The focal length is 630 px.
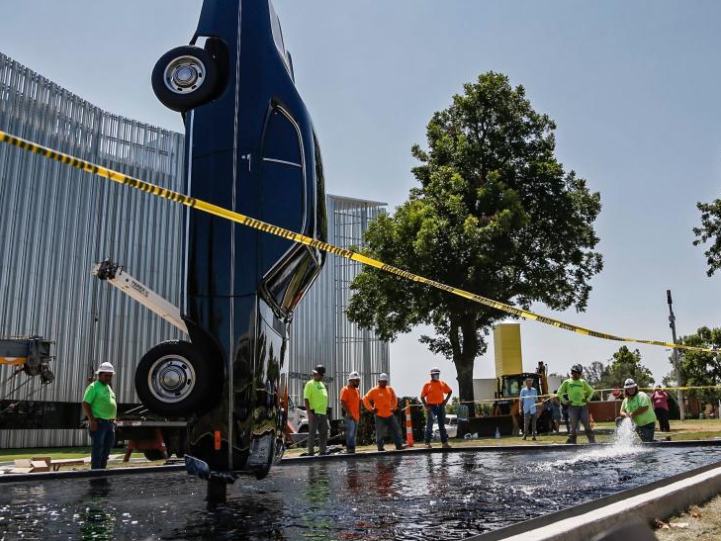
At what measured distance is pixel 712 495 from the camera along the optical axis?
4.22 metres

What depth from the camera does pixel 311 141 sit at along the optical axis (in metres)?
4.16

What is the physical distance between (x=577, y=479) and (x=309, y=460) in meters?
3.53

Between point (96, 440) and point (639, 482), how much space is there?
677 cm

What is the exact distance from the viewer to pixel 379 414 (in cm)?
1260

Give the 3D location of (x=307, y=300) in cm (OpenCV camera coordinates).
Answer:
(-312, 174, 3750)

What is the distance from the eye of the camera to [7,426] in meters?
24.4

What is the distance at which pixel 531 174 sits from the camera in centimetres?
2694

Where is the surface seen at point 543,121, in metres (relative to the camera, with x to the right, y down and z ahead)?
(8.23, -6.71, 27.88)

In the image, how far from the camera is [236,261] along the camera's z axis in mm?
3666

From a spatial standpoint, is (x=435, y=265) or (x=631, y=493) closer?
(x=631, y=493)

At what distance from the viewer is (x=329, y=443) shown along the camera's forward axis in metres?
19.1

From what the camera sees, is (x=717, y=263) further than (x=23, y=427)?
Yes

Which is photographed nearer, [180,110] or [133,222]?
[180,110]

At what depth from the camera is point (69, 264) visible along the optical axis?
88.9 ft

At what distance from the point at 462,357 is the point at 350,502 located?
23.2 m

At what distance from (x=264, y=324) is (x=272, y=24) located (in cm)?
208

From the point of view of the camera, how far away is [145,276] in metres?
29.5

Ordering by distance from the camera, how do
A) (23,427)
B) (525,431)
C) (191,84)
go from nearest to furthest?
(191,84), (525,431), (23,427)

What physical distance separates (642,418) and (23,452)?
21.0 m

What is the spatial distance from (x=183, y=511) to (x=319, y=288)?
35378 millimetres

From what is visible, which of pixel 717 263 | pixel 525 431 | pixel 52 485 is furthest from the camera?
pixel 717 263

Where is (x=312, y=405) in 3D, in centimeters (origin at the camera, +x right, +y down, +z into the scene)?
(-95, 266, 1262)
